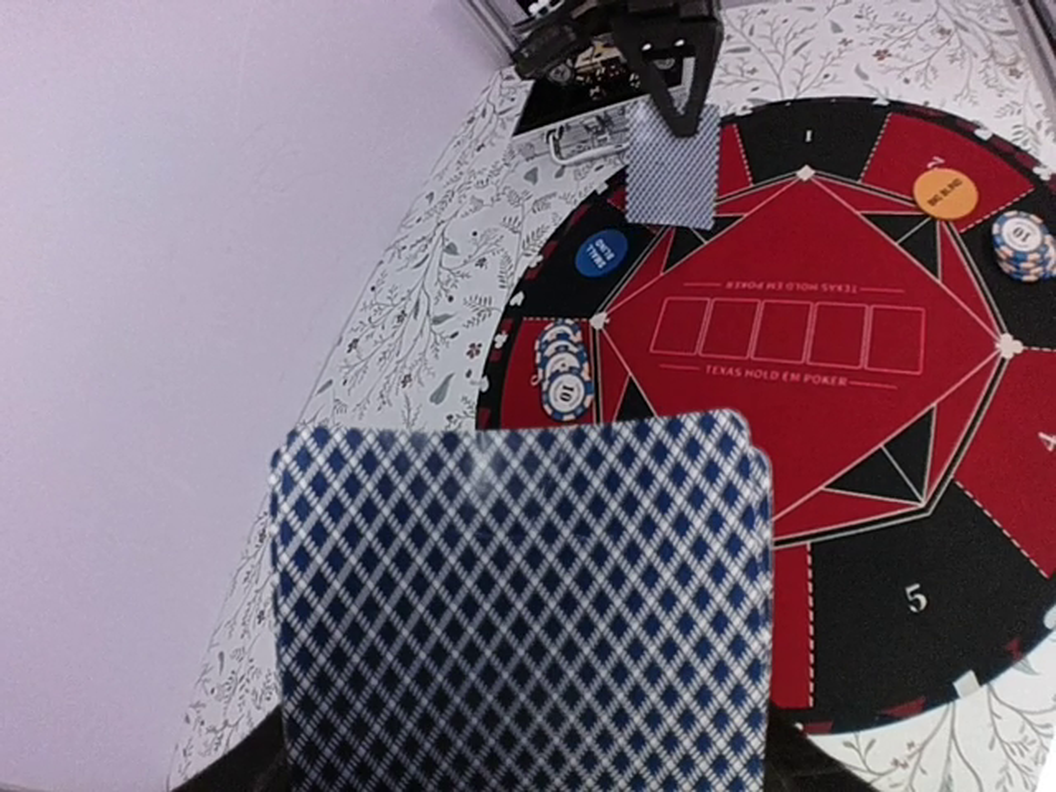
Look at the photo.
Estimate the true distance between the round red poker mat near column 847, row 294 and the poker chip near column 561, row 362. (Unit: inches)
8.2 in
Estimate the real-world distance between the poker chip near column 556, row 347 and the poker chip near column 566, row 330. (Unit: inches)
0.8 in
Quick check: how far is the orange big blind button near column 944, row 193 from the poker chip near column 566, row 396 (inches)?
12.3 in
